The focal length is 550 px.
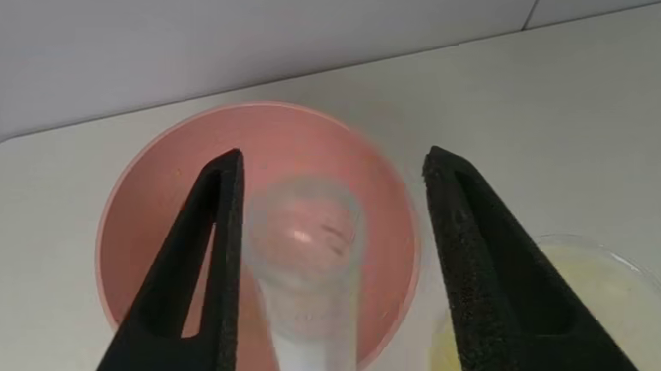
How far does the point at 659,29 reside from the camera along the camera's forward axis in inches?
16.21

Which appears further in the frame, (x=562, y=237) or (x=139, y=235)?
(x=562, y=237)

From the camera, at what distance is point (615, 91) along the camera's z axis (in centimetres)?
38.8

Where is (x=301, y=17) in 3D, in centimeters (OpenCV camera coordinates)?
(-1.8, -10.1, 33.2)

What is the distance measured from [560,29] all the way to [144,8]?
0.291m

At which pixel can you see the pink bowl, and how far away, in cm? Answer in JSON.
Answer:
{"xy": [260, 130], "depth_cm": 29.5}

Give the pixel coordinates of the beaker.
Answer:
(612,309)

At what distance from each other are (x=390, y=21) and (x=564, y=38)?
5.37 inches

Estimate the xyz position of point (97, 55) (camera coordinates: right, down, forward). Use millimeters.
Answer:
(-136, -75, 311)

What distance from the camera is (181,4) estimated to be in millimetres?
296

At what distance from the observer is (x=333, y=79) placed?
384mm

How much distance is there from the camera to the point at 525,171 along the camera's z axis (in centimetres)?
36.0

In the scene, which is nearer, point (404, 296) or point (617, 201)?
point (404, 296)

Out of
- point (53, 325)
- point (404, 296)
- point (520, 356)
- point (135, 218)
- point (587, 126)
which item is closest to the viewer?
point (520, 356)

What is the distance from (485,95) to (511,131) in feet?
0.103

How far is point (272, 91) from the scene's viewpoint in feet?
1.241

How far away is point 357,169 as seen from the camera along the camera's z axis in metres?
0.286

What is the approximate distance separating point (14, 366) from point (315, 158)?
20.5cm

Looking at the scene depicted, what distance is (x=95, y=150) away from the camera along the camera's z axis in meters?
0.355

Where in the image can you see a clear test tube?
(308, 284)
